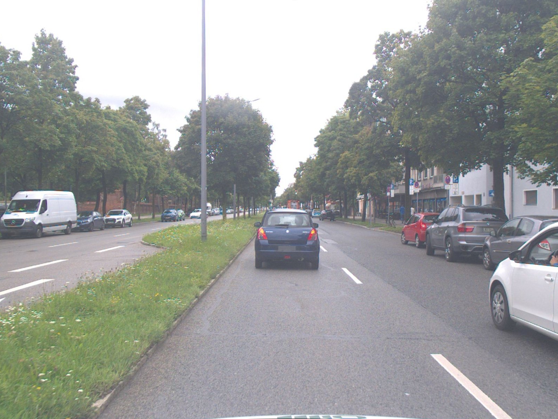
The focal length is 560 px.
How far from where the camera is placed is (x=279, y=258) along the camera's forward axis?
1368 centimetres

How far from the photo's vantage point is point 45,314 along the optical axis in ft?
18.9

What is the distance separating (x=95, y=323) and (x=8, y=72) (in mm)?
28724

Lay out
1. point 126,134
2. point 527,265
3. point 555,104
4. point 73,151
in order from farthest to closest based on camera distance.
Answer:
point 126,134
point 73,151
point 555,104
point 527,265

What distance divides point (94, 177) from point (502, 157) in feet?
151

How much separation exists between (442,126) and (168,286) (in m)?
15.6

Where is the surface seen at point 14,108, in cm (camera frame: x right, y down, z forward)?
(-1517, -550, 3261)

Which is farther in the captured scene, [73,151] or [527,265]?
[73,151]

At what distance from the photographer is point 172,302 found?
7.43m

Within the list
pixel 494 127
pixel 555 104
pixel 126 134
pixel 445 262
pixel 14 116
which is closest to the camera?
pixel 555 104

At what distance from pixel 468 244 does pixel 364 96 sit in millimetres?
20342

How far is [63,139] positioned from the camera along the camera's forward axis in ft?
128

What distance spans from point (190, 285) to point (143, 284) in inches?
29.6

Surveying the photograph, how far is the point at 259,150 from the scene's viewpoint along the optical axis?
38.3m

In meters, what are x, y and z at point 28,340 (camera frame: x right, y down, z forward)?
(-2.13, 1.07, 4.86)

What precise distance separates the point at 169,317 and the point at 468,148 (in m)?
20.3

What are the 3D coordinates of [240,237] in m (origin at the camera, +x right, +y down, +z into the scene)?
(-1.47, 1.04, 21.57)

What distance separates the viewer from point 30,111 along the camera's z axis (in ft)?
107

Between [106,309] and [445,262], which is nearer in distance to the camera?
[106,309]

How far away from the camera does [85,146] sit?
4623 cm

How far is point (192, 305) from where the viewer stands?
27.0 feet

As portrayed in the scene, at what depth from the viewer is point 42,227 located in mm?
32110

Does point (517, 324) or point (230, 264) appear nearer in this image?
point (517, 324)
